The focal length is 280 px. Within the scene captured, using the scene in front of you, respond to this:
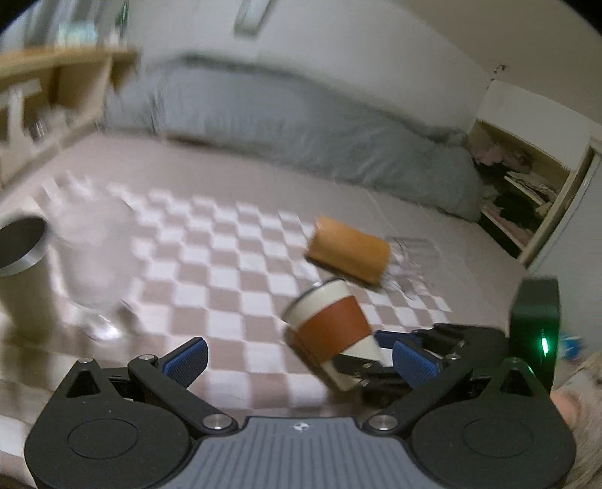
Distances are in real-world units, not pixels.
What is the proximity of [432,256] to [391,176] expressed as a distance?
78.7cm

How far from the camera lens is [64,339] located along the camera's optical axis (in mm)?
194

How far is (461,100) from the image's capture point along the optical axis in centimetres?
127.0

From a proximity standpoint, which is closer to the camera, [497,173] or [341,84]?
[341,84]

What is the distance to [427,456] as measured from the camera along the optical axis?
0.045m

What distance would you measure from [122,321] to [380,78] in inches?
60.28

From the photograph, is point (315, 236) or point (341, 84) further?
point (341, 84)

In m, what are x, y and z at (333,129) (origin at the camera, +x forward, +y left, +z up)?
(1.035, -0.138, 0.589)

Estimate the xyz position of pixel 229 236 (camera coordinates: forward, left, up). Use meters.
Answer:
(0.412, 0.105, 0.057)

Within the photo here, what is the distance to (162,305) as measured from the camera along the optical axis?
277 millimetres

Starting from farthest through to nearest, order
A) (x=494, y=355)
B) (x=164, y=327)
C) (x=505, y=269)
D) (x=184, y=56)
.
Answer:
(x=505, y=269) > (x=184, y=56) > (x=164, y=327) > (x=494, y=355)

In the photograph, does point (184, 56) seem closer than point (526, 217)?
Yes

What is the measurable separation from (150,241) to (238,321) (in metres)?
0.170

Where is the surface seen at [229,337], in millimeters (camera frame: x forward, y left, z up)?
(281, 73, -65)

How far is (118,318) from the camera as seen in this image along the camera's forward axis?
240 mm

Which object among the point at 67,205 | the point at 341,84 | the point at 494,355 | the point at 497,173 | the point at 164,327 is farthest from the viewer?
the point at 497,173

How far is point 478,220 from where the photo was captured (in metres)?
1.416

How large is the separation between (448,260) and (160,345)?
0.892m

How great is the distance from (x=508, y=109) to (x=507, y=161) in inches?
13.27

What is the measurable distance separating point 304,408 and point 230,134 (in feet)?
2.989

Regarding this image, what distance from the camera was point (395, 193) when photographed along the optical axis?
1171 millimetres

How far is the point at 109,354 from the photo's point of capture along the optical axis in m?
0.210

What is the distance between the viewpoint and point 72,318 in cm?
21.3
